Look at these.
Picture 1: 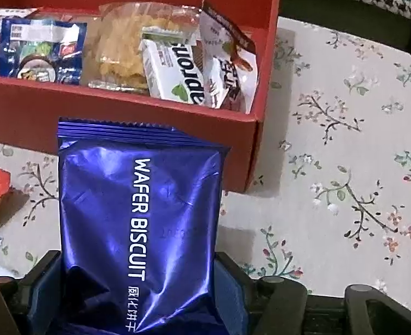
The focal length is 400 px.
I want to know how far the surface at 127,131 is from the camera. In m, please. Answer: 0.163 metres
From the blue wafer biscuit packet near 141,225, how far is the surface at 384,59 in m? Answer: 0.321 metres
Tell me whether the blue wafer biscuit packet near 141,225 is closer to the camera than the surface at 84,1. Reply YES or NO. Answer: YES
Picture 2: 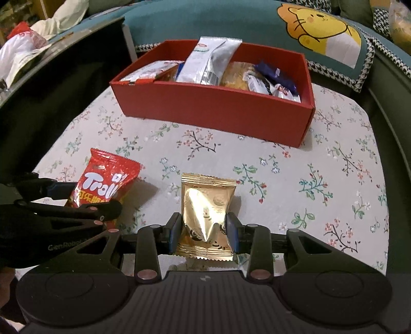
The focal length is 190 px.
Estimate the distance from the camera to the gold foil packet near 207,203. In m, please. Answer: 0.152 metres
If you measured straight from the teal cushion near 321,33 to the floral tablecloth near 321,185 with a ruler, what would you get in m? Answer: 0.389 metres
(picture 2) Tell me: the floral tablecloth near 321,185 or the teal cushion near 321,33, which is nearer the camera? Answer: the floral tablecloth
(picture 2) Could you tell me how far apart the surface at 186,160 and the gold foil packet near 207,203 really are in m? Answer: 0.101 metres
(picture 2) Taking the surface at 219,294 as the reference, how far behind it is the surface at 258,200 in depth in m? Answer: 0.158 metres
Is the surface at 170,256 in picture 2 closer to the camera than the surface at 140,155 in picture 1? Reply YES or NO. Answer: NO
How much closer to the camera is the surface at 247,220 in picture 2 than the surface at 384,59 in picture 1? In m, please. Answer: 0.169 metres
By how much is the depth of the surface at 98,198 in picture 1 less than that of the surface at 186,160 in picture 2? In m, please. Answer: 0.094 metres
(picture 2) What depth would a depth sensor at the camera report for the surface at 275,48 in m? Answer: 0.283 metres
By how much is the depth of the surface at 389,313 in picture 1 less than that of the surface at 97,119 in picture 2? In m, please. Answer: 0.234 metres
